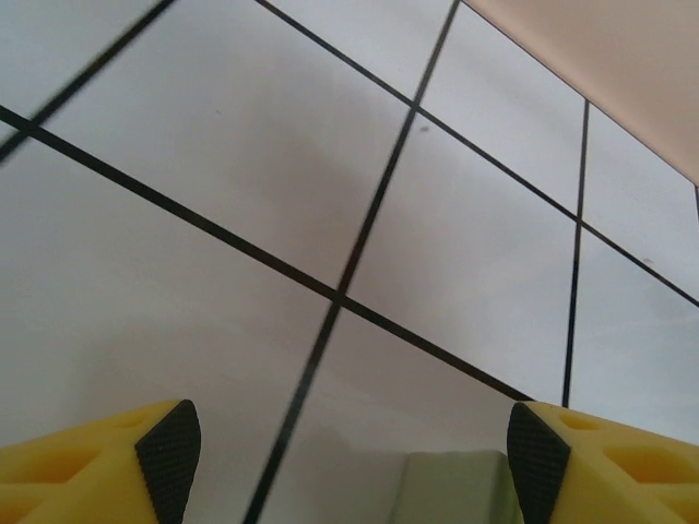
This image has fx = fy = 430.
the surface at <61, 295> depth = 10.6 centimeters
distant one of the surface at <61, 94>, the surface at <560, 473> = the surface at <61, 94>
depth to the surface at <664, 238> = 24.1 centimeters
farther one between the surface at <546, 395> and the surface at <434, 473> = the surface at <546, 395>
